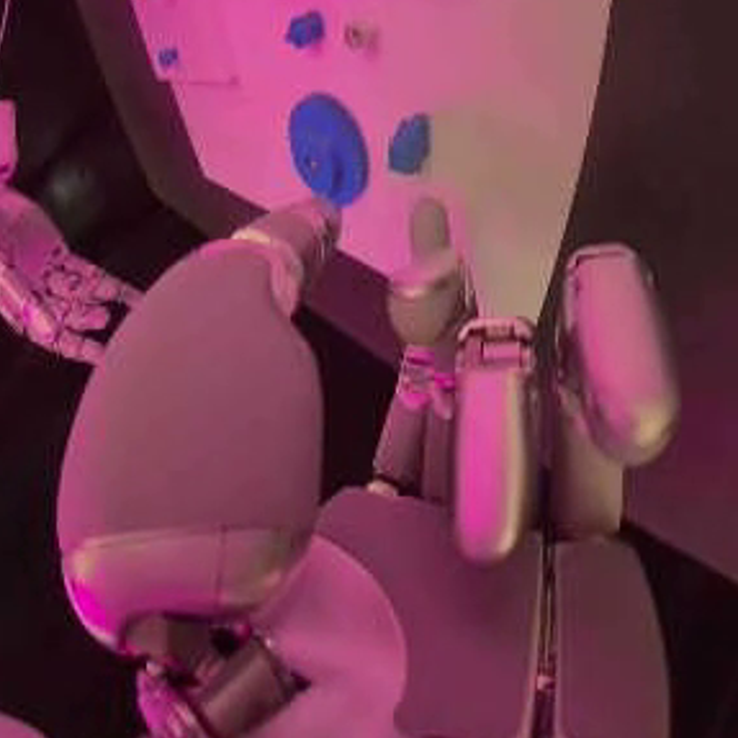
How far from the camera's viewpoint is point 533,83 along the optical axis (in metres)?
0.107

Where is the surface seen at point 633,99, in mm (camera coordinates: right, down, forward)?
(99, -73, 88)

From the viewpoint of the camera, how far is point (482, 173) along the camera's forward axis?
15.1cm

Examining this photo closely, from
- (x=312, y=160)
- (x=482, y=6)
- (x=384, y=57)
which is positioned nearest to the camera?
(x=482, y=6)

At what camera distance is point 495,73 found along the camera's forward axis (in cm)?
11.3

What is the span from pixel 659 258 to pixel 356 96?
0.548 ft

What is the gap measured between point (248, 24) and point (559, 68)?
0.622ft

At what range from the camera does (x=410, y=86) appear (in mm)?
141

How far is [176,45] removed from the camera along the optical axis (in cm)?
21.1

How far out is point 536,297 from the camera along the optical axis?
0.582 ft

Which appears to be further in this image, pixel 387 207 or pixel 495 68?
pixel 387 207

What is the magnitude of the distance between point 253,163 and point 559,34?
267mm

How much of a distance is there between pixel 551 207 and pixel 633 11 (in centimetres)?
7.8

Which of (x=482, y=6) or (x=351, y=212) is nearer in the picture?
(x=482, y=6)

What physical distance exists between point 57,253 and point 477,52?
392mm

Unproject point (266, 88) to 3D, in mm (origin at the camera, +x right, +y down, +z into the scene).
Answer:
(-73, -156, 203)

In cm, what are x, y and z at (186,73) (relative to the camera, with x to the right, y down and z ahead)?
(-16.1, -20.0, 22.9)

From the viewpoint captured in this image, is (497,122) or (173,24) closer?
(497,122)

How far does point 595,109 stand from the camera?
101 millimetres

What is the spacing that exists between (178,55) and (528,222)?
296 millimetres

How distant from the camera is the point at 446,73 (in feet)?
0.414

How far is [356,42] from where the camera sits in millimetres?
125

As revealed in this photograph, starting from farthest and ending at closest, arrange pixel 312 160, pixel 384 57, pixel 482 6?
1. pixel 312 160
2. pixel 384 57
3. pixel 482 6
